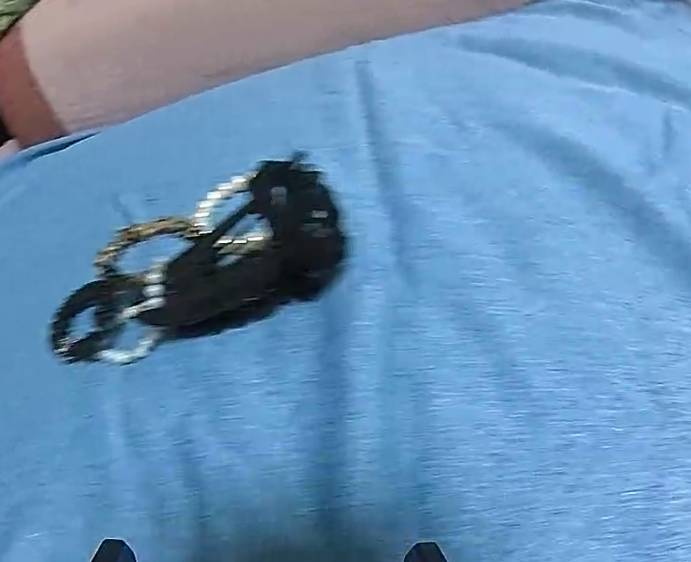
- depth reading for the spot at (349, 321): 224 mm.
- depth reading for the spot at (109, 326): 260 mm.
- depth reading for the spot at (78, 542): 174 mm.
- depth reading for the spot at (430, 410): 184 mm.
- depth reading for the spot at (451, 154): 295 mm.
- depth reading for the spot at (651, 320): 186 mm.
